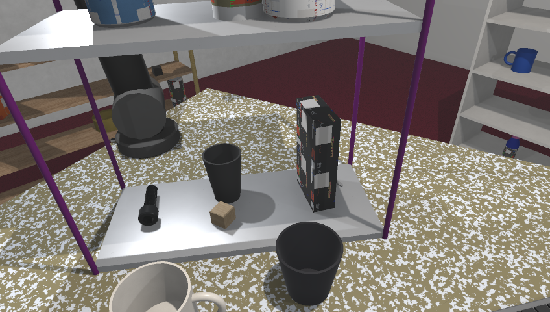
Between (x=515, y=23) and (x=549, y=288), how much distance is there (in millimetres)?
1156

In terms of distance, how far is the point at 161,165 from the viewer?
753mm

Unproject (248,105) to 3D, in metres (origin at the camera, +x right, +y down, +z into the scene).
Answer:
(-0.072, -0.138, 0.974)

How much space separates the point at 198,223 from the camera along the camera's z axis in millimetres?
589

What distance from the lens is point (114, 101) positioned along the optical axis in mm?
733

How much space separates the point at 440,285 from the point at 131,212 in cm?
50.2

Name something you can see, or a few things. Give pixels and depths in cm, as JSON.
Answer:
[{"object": "bolt", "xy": [149, 208], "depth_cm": 57.9}, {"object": "cup", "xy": [309, 256], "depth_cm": 50.5}, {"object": "box", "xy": [317, 151], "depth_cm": 53.0}, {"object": "block", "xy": [222, 214], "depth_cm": 56.2}]

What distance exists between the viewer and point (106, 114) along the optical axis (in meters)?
1.437

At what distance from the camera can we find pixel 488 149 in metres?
1.688

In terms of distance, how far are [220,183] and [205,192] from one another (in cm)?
7.4

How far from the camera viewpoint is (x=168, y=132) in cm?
79.9

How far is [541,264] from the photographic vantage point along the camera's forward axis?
1.674ft

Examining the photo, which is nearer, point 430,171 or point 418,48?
point 418,48

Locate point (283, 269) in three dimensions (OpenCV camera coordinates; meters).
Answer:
(0.011, 0.140, 0.439)

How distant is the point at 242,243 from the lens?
1.801 feet

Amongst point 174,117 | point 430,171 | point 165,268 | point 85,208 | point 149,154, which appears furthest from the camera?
point 174,117

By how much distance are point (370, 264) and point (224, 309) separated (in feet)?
0.738

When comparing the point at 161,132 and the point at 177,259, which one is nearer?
the point at 177,259
